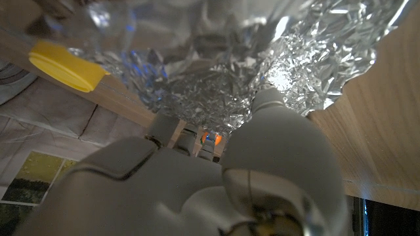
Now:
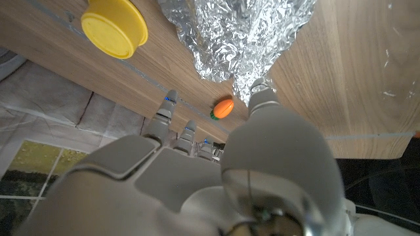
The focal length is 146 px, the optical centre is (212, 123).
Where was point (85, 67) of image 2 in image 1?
hidden
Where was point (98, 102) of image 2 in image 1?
[101, 114]
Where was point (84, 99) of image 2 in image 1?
[88, 111]
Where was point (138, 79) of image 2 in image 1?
[126, 100]
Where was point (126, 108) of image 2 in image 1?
[128, 119]
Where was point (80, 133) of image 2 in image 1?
[82, 144]
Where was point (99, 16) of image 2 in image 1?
[42, 57]
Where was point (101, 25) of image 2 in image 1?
[49, 66]
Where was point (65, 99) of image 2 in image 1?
[70, 111]
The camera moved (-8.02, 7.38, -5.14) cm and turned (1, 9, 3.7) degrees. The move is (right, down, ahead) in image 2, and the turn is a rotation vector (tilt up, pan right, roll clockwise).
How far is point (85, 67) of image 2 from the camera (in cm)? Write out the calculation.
Same point in image 1: hidden, so can't triangulate
Depth by eye ≈ 37.6 cm
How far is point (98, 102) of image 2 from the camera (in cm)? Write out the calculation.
Same point in image 1: (101, 114)
Lens distortion: small
Without the rotation = (101, 114) rotated by (-1, -9, -3.7) degrees = (59, 124)
Shift in x = 59 − 98 = -39 px
Pixels from centre = 59 − 212 = -153 px
Depth = (focal length × move right − pixels from centre × move ahead) / shift = (146 × (-8.02) − (-153) × (-5.14)) / (-39) = (-1170.92 − 786.42) / (-39) = -1957.34 / (-39) = 50.2 cm
